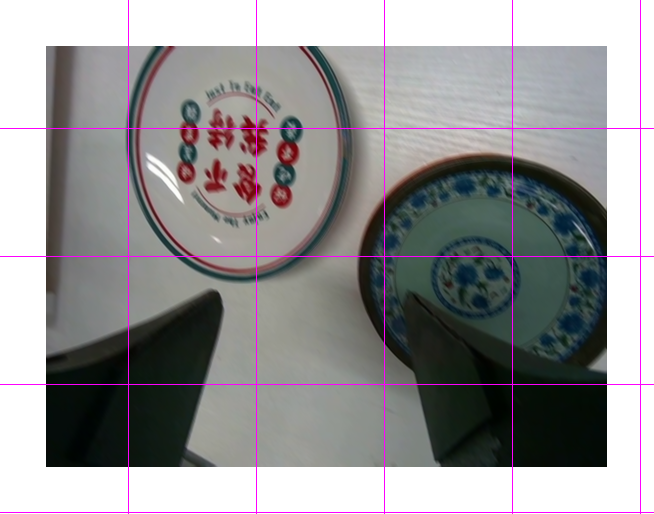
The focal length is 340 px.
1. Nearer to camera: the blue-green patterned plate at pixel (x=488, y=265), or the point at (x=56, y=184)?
The blue-green patterned plate at pixel (x=488, y=265)
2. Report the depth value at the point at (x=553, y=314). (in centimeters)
20.8 centimeters
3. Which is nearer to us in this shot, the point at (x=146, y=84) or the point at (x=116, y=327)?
The point at (x=146, y=84)
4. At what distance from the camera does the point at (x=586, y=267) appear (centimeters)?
19.5 centimeters
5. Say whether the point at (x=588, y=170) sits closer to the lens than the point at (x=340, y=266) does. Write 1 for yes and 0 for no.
1
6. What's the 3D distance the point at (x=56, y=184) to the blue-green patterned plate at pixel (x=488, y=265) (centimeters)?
44.4 centimeters
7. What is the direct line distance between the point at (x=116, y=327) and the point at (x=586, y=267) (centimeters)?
44.4 centimeters
